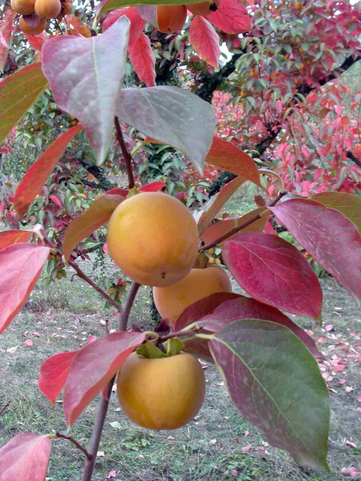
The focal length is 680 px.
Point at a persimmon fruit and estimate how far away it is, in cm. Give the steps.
Position in the image: (152, 239)
Edge pixels: (127, 198), (178, 279)
Size in the image = √((178 − 127)² + (279 − 198)²) = 96 px
Actual size ≈ 7.2 cm
Depth = focal length × actual size ÷ size in the image = 680 × 7.2 ÷ 96 = 51.0 cm
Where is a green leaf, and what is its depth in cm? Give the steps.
Position in the image: (276, 386)
Edge pixels: (233, 321), (327, 470)
Size in the image = √((327 − 233)² + (470 − 321)²) = 176 px
Actual size ≈ 12.6 cm
Depth = focal length × actual size ÷ size in the image = 680 × 12.6 ÷ 176 = 48.7 cm
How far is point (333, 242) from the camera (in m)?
0.558
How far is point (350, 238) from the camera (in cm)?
55.7
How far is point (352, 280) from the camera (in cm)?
54.3
